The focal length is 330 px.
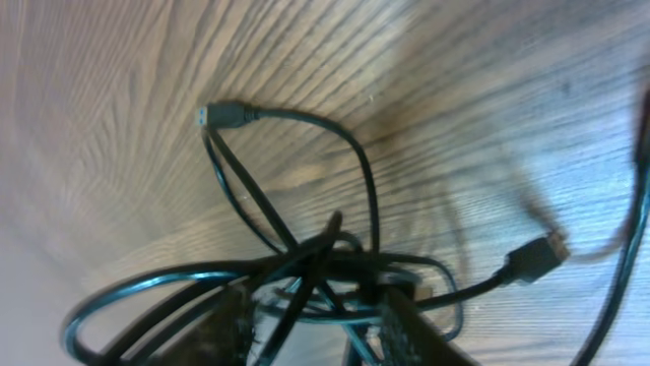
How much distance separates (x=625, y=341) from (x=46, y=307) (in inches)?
35.05

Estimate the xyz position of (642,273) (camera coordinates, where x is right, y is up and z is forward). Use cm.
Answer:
(14.8, -4.3, 15.1)

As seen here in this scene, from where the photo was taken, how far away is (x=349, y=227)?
0.22 m

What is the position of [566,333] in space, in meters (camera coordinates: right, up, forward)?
(0.140, -0.088, 0.187)

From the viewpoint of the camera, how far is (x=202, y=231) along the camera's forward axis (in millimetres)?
315

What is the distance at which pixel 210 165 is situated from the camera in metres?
0.26

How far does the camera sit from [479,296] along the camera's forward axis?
7.96 inches

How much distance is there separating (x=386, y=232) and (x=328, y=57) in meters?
0.11

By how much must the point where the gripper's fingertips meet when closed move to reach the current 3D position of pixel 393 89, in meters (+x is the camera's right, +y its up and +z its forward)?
(0.035, 0.079, 0.064)

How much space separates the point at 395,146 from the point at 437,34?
5.8cm

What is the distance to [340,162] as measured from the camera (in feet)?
0.64

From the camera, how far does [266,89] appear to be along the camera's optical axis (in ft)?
0.63

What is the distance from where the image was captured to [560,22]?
118mm

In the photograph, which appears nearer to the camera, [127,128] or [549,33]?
[549,33]

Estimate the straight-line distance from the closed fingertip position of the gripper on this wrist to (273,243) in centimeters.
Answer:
18.1

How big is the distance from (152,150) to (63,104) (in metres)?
0.11

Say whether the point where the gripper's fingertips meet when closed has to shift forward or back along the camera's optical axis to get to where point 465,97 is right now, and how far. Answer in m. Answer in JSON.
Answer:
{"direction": "forward", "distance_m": 0.051}

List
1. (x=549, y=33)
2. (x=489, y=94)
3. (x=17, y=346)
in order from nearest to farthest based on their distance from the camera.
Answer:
(x=549, y=33)
(x=489, y=94)
(x=17, y=346)

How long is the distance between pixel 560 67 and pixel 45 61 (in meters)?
0.38

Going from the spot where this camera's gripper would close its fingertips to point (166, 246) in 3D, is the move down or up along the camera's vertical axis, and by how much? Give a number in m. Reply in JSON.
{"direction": "down", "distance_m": 0.039}

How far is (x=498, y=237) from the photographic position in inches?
6.87

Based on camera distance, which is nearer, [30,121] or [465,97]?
[465,97]

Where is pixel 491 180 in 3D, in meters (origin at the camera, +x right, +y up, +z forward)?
(0.082, 0.001, 0.160)

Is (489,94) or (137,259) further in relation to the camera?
(137,259)

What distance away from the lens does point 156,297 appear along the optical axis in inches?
17.87

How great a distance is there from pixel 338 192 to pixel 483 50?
4.42 inches

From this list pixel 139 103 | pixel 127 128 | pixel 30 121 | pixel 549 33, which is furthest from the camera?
pixel 30 121
